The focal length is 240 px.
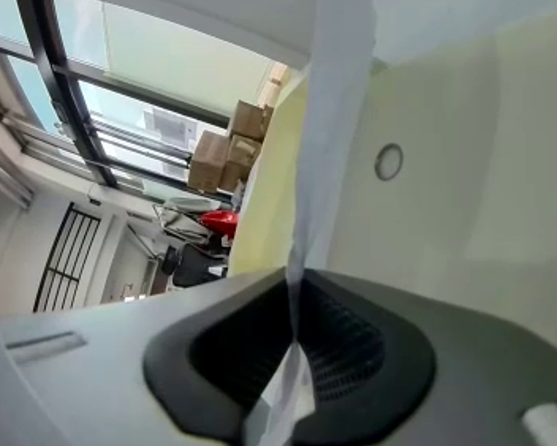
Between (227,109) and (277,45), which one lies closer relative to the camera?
(277,45)

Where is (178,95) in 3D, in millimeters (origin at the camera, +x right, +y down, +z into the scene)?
(-828, -966, 1639)

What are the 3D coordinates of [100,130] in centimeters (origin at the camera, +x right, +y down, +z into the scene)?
(-200.4, -89.0, 218.7)

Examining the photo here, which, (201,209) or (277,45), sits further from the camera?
(201,209)

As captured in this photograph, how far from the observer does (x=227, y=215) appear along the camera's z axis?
3213mm

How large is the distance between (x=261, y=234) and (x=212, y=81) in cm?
154.5

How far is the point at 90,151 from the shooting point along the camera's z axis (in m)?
2.59

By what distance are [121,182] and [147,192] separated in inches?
20.02

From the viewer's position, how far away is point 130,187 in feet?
12.38

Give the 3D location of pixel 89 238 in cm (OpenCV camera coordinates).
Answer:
(-382.9, 52.1, 435.5)

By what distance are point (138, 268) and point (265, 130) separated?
6.06m

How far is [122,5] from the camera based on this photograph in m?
0.69

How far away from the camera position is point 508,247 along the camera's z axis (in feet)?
0.27

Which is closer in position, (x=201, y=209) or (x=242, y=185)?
(x=242, y=185)

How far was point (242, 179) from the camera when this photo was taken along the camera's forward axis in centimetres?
125.6

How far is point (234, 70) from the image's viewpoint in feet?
4.42

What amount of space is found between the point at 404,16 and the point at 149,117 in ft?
7.74

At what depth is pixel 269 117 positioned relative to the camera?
4.489 ft

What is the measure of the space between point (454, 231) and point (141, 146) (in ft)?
9.44

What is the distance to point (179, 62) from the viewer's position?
52.19 inches

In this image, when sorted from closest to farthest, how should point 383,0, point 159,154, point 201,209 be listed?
point 383,0
point 159,154
point 201,209

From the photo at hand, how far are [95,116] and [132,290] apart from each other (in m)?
4.89

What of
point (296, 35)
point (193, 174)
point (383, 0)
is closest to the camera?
point (383, 0)
